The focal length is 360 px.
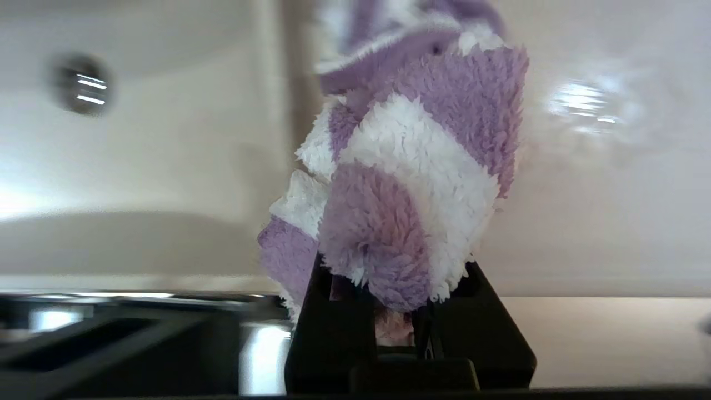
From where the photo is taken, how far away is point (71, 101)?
452mm

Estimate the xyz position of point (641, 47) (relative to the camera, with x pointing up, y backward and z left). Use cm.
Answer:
(11.6, -26.6, -21.4)

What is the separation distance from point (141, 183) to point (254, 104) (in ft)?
0.664

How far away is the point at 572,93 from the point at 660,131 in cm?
7.2

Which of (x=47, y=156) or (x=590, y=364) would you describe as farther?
(x=47, y=156)

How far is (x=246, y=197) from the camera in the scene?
0.395 m

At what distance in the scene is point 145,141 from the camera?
43.7 centimetres

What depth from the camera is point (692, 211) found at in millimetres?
282

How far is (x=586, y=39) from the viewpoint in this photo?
0.272 metres

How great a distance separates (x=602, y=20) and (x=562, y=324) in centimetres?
25.1

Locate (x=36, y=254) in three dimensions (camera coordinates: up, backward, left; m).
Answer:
(-0.074, -0.494, 0.449)

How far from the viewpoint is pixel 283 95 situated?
32.2cm

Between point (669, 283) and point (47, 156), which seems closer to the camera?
point (669, 283)

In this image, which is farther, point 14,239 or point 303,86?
point 14,239

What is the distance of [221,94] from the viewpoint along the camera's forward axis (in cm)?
38.2

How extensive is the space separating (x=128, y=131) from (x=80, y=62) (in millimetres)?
102

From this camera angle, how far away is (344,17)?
285 mm
